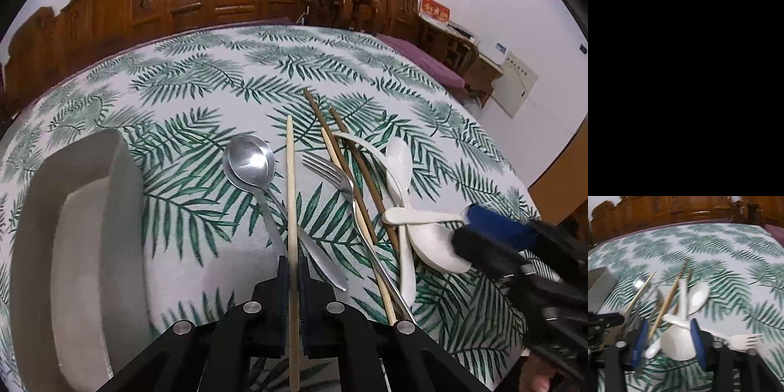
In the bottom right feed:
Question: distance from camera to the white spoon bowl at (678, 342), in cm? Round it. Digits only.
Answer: 16

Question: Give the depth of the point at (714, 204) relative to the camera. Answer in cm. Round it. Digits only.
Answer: 96

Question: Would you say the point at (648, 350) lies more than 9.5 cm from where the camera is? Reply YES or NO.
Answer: YES.

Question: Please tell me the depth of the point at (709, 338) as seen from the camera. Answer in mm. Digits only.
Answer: 91

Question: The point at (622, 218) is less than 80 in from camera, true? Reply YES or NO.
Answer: YES.

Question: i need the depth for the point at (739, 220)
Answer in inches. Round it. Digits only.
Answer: 27

